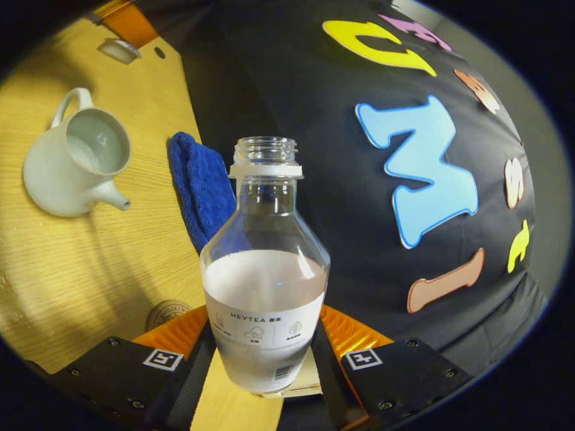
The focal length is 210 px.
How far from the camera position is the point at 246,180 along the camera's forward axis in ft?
0.293

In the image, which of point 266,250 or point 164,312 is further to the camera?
point 164,312

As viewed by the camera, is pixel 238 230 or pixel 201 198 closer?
pixel 238 230

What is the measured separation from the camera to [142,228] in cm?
20.6

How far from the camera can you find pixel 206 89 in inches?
14.51

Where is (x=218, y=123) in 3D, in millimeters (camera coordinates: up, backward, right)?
(225, -379, -142)

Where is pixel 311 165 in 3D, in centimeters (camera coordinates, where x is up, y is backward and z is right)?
(10.5, -37.3, 4.7)

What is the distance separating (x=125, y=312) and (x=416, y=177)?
532mm

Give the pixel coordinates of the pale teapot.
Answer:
(74,160)

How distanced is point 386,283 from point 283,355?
0.407 metres

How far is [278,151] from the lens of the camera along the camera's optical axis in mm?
90

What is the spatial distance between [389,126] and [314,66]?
22.0 centimetres

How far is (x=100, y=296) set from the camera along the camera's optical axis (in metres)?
0.111

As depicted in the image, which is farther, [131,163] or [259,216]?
[131,163]

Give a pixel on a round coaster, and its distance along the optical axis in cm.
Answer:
(167, 313), 16.2 cm

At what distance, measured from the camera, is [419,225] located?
15.10 inches

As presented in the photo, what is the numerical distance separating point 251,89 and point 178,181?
0.894ft

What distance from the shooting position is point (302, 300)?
3.28 inches

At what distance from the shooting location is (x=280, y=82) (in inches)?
13.63
